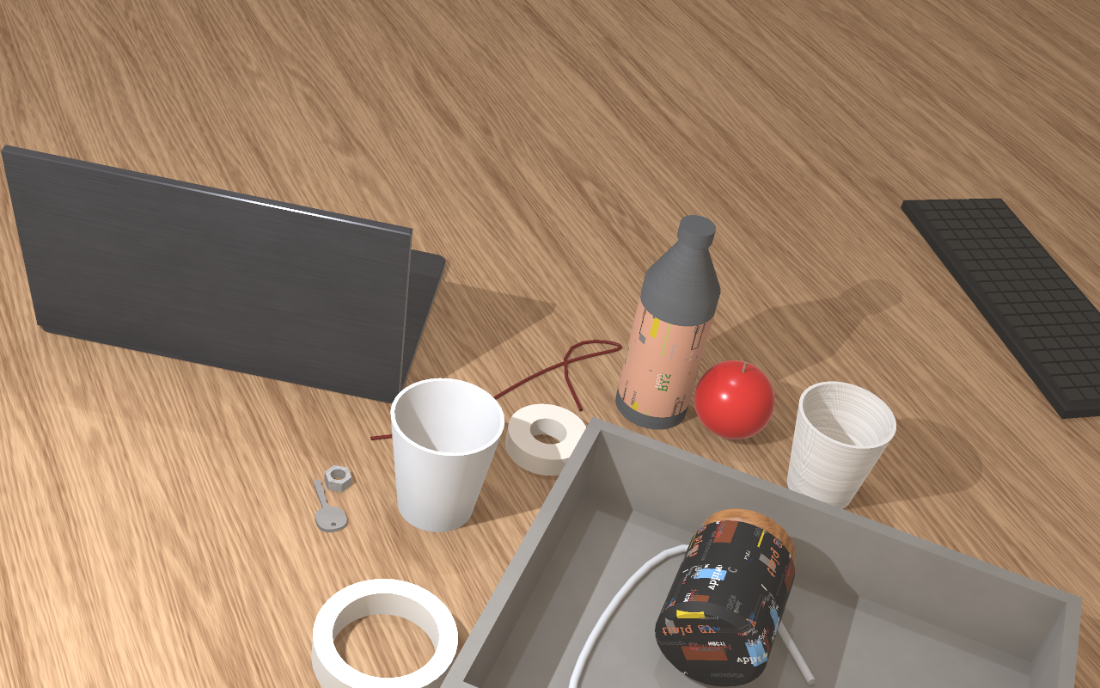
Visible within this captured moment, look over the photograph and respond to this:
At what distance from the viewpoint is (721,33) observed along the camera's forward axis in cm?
189.4

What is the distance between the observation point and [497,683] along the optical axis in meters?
1.003

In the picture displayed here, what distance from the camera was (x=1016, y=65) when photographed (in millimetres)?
1956

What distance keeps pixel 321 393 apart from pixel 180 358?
0.420 ft

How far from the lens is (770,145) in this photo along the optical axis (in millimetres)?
1674

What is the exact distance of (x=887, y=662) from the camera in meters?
1.073

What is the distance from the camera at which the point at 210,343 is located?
1.197 meters

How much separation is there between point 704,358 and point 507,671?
0.432 m

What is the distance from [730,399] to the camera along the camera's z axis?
1.208 metres

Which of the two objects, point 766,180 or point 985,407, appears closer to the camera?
point 985,407

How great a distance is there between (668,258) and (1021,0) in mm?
1249

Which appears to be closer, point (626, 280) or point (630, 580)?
point (630, 580)

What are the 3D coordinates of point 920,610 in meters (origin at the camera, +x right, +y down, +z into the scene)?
(0.294, 0.211, 1.107)

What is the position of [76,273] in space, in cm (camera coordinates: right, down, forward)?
(-39.4, -5.9, 115.9)

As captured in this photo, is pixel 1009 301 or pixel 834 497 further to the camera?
pixel 1009 301

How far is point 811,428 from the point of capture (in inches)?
45.05

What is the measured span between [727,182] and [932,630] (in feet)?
2.119
